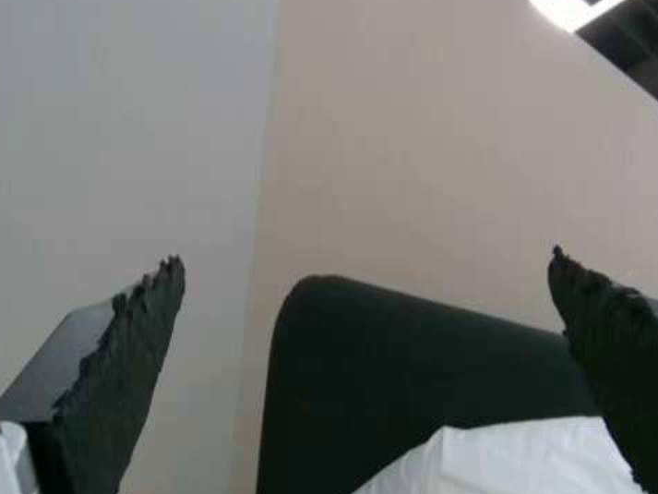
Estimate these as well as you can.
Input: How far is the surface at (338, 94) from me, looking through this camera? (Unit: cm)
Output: It's about 142.7 cm away.
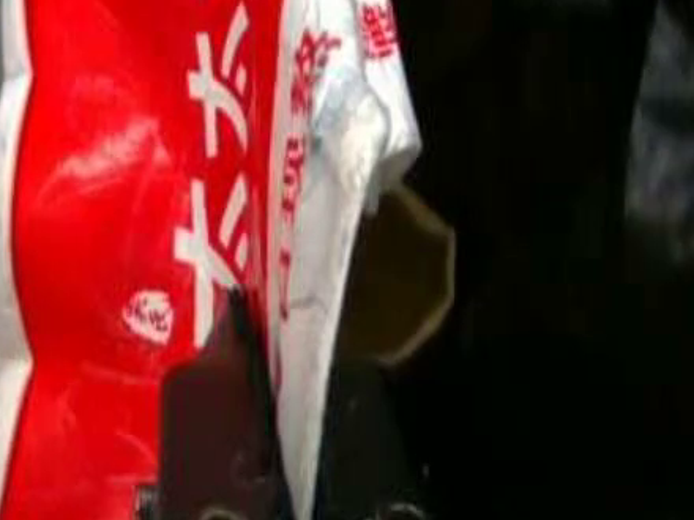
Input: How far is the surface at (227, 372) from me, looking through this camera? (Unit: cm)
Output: It's about 11.5 cm away.
